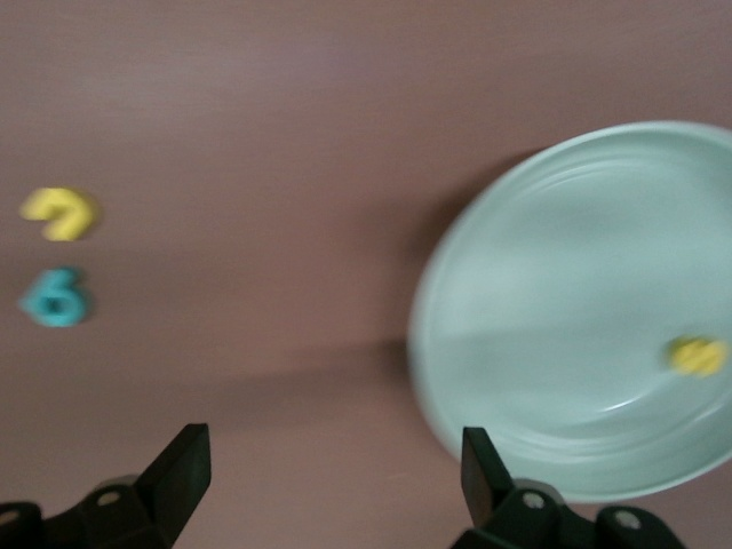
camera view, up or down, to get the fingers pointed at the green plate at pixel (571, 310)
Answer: up
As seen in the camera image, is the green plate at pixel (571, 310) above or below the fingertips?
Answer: above
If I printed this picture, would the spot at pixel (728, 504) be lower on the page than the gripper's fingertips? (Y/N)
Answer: Y
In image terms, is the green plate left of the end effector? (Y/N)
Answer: N
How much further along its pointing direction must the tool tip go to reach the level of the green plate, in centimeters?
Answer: 7.5
